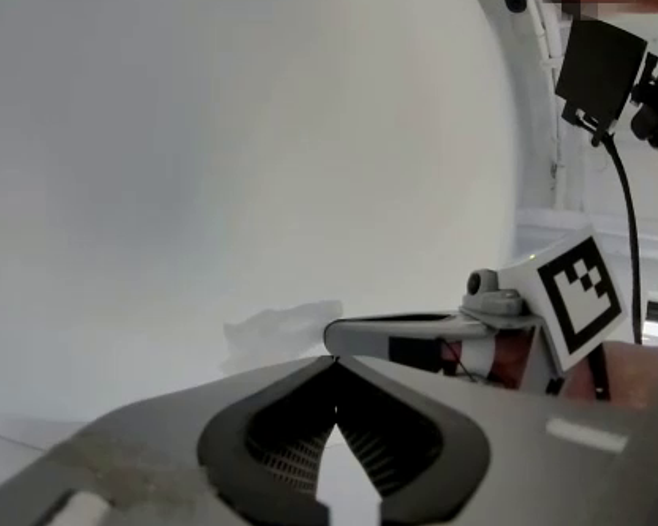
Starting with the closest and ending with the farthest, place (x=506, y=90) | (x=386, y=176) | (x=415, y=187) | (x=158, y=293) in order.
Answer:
(x=158, y=293) → (x=386, y=176) → (x=415, y=187) → (x=506, y=90)

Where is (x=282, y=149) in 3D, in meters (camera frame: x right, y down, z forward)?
(-0.063, -0.151, 0.292)

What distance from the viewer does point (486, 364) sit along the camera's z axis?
13.5 centimetres

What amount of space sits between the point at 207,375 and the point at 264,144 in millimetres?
318

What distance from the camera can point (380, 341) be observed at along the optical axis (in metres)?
0.154

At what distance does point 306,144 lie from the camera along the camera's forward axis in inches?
12.30

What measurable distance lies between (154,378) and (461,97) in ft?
3.283

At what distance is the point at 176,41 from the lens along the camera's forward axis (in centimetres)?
17.1

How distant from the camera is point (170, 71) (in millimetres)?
181

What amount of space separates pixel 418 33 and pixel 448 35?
0.234m

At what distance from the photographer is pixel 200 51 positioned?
19.1 cm

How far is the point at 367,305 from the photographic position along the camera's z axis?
479mm

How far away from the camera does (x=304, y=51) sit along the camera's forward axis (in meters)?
0.268

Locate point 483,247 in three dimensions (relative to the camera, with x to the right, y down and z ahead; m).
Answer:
(0.694, -0.057, 0.968)

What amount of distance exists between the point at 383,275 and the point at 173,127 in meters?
0.438

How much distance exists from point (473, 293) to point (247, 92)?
330 mm

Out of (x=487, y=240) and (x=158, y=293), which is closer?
(x=158, y=293)

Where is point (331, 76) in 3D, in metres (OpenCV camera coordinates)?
(0.004, -0.292, 0.307)

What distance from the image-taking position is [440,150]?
1.828ft

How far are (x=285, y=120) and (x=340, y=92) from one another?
12.2 centimetres

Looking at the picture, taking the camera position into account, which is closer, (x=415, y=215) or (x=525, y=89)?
(x=415, y=215)

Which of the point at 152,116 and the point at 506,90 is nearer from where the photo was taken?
the point at 152,116

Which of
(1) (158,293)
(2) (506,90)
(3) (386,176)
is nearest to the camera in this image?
(1) (158,293)
